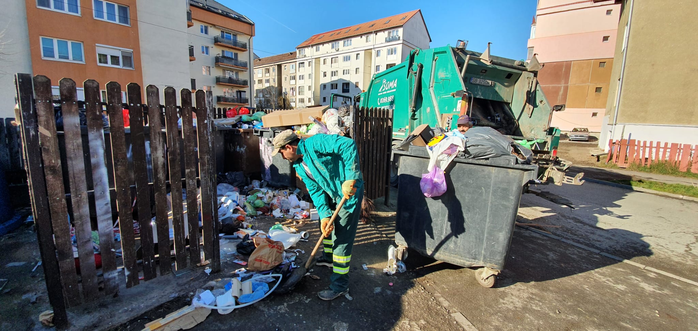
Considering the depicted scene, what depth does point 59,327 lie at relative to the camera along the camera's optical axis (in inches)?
77.9

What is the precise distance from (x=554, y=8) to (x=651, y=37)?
1792 centimetres

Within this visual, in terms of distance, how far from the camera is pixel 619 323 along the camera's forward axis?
235cm

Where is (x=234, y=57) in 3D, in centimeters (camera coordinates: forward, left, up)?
(3453, 1364, 1295)

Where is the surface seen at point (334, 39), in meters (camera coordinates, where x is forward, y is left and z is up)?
(43.31, 2.22, 18.95)

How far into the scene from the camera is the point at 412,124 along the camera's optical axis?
20.1 feet

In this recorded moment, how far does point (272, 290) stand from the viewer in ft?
7.87

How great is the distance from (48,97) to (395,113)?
19.3 feet

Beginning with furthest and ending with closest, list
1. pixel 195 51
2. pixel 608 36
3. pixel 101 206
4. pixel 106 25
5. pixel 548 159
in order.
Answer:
1. pixel 195 51
2. pixel 608 36
3. pixel 106 25
4. pixel 548 159
5. pixel 101 206

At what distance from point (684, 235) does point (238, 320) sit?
6588mm

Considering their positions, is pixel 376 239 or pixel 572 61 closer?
pixel 376 239

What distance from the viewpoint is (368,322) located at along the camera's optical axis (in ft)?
7.24

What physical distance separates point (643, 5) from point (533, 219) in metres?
15.4

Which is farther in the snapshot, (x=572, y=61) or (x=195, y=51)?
(x=195, y=51)

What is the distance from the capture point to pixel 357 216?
8.50 ft

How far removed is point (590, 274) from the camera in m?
3.17

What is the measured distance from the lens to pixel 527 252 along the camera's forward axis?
366 centimetres

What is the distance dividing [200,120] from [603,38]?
34.0 meters

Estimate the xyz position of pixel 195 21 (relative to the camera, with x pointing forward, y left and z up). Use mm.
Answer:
(30469, 16172, 15165)

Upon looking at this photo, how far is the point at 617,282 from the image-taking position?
3014mm

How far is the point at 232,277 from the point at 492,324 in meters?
2.26

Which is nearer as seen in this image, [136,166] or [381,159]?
[136,166]

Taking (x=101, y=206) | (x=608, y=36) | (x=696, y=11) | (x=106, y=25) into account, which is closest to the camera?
(x=101, y=206)
